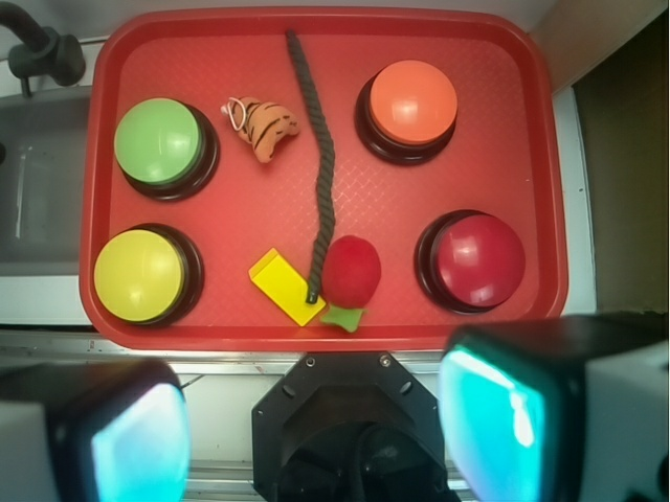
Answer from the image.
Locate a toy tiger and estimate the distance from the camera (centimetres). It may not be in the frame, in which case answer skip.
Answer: (x=267, y=126), 26.4 centimeters
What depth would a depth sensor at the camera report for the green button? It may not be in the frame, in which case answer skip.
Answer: Approximately 26.5 centimeters
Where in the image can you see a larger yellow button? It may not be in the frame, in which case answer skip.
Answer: (x=139, y=274)
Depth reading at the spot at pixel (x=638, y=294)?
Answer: Approximately 26.3 centimeters
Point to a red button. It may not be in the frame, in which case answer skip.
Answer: (x=478, y=258)
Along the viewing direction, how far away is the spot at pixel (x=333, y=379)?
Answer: Approximately 26.7 centimeters
